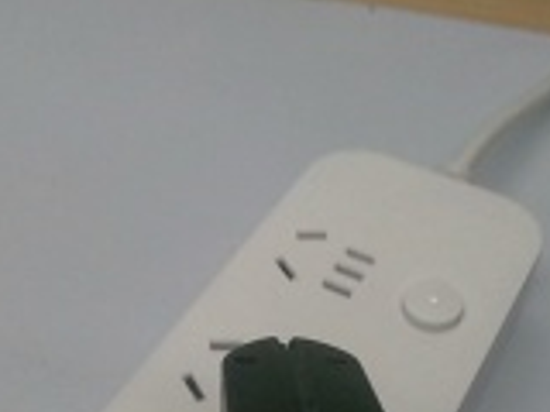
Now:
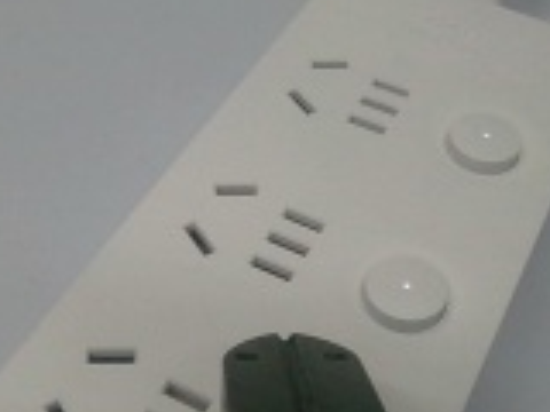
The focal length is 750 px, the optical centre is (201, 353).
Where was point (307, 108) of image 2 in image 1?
[290, 274]
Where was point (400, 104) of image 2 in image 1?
[366, 271]
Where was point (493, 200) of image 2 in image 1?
[435, 356]
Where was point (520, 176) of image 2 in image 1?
[461, 334]
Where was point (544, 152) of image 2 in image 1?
[483, 313]
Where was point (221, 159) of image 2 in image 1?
[217, 319]
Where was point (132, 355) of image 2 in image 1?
out of view
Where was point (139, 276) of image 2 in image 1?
out of view
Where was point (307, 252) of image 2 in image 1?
hidden
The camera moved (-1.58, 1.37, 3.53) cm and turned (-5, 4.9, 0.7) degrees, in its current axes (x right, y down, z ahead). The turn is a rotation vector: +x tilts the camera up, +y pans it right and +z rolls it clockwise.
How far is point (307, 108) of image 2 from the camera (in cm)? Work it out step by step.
In image 1: (290, 274)
Lens distortion: small
With the camera's turn undone = (290, 274) rotated by (5, -4.9, -0.7) degrees = (225, 207)
Disparity in y = 207 - 108 = 99 px
Pixels from centre = 207 - 353 = -146 px
Depth = (focal length × move down - pixels from centre × move ahead) / disparity = (750 × 1.37 - (-146) × 3.53) / 99 = (1027.5 - (-515.38)) / 99 = 1542.88 / 99 = 15.6 cm
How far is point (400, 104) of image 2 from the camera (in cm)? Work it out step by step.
In image 1: (366, 271)
Lens distortion: small
With the camera's turn undone = (366, 271) rotated by (5, -4.9, -0.7) degrees = (300, 204)
Disparity in x = 300 - 400 = -100 px
Pixels from centre = 300 - 201 = 99 px
Depth = (focal length × move right - pixels from centre × move ahead) / disparity = (750 × (-1.58) - 99 × 3.53) / (-100) = (-1185 - 349.47) / (-100) = -1534.47 / (-100) = 15.3 cm
